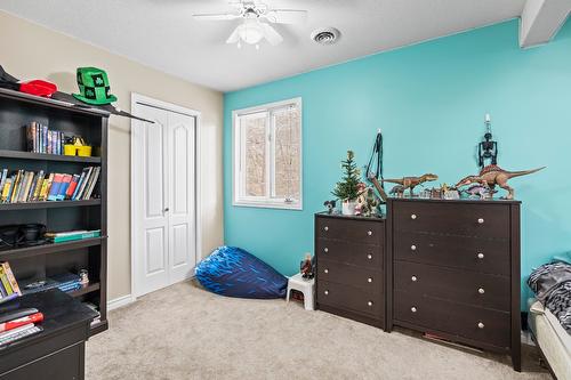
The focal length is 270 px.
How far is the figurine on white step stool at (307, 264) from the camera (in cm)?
301.4
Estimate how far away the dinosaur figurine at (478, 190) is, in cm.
214.1
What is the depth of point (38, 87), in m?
2.002
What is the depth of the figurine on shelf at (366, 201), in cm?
265.4
